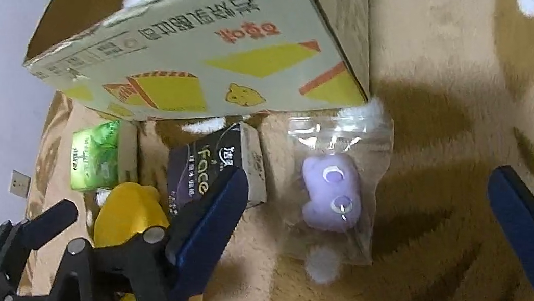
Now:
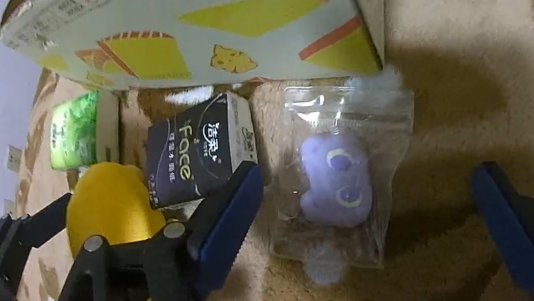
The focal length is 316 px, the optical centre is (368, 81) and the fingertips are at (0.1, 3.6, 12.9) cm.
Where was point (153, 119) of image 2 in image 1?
[171, 146]
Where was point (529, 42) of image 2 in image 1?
[491, 73]
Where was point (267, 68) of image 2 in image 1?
[273, 102]
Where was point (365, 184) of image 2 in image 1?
[355, 195]
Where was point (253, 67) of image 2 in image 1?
[261, 101]
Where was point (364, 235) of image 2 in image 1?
[356, 238]
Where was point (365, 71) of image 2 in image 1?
[353, 103]
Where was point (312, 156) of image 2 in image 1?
[311, 173]
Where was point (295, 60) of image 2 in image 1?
[295, 95]
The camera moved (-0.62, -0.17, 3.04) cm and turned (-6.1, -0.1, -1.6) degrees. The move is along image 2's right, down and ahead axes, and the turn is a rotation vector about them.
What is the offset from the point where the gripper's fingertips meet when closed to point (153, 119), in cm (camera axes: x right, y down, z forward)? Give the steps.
Same point in image 1: (171, 146)
Lens distortion: too large to triangulate
Depth: about 17.1 cm
Right of the camera: about -14.2 cm
Down from the camera: about 2.5 cm
Offset = (right, down, depth) - fingertips = (-14.2, 2.5, 17.1) - (0.1, 3.6, 12.9) = (-14.3, -1.1, 4.2) cm
Between the fingers? no
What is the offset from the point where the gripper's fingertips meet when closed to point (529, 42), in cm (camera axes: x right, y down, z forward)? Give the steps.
Same point in image 1: (491, 73)
Lens distortion: too large to triangulate
Depth: about 13.3 cm
Right of the camera: about 7.5 cm
Down from the camera: about -1.8 cm
Offset = (right, down, depth) - fingertips = (7.5, -1.8, 13.3) - (0.1, 3.6, 12.9) = (7.4, -5.4, 0.4) cm
Between the fingers? no
